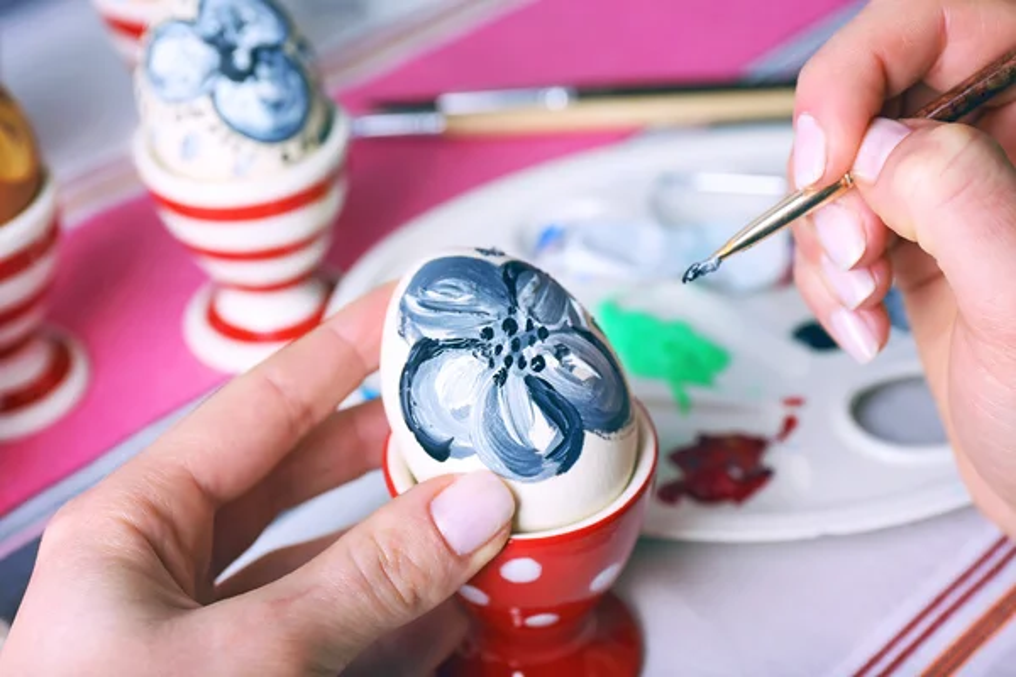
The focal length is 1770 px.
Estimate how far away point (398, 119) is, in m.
0.533
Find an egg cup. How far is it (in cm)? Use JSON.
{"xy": [253, 249], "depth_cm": 43.3}
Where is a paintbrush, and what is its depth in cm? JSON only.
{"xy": [579, 109], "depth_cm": 53.5}
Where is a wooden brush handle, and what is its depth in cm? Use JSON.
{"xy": [634, 114], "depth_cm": 53.1}
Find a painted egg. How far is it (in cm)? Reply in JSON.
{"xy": [507, 385], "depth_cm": 34.0}
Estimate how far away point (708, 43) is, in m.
0.579
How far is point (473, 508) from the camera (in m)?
0.334
